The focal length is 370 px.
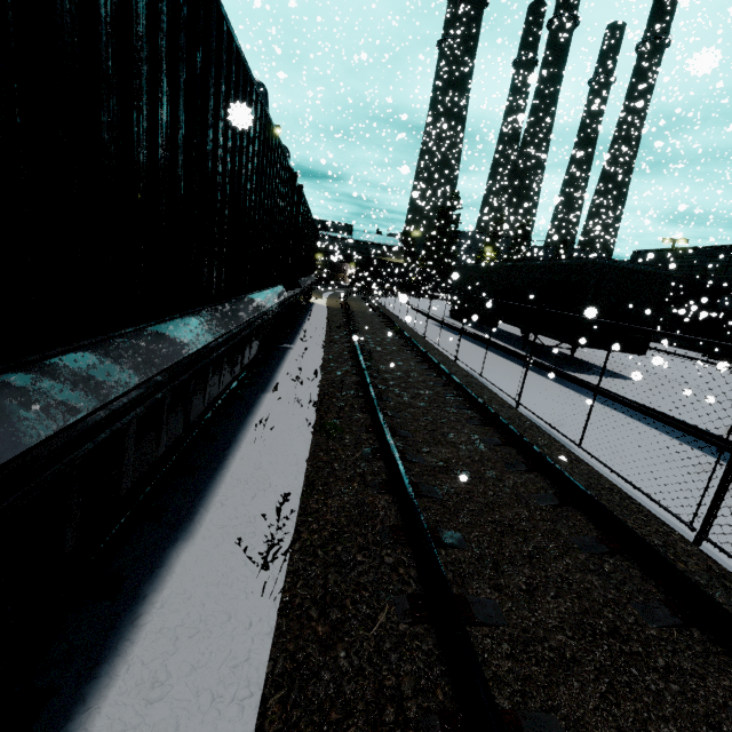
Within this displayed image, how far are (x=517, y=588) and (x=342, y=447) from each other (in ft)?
8.24

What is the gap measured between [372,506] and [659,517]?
362 cm

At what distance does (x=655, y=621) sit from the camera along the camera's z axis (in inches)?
108

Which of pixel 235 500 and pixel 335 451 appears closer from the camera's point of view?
pixel 235 500

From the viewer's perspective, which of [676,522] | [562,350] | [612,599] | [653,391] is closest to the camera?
[612,599]

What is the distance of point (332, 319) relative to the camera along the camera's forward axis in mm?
16547

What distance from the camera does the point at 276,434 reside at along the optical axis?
4.85m

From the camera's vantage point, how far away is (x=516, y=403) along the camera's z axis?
801 cm

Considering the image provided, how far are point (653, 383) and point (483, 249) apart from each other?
67.9 m

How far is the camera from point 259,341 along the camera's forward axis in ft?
19.1

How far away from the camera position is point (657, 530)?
13.3 feet

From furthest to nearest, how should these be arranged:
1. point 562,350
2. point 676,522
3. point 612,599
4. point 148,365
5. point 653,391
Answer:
1. point 562,350
2. point 653,391
3. point 676,522
4. point 612,599
5. point 148,365

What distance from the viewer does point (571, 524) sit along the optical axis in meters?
3.82

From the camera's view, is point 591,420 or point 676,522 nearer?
point 676,522

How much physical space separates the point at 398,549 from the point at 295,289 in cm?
845

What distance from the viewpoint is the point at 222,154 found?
3.43 m

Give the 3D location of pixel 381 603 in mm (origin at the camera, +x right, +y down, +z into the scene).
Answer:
(108, 1664, 2566)

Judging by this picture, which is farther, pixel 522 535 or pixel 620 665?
pixel 522 535

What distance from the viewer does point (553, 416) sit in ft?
25.5

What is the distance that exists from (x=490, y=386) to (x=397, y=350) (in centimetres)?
319

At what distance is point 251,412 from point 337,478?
1888 millimetres

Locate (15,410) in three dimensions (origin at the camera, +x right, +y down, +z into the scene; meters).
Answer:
(-1.20, 0.15, 1.26)

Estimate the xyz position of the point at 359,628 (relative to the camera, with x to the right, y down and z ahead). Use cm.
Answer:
(-4, 171, 239)
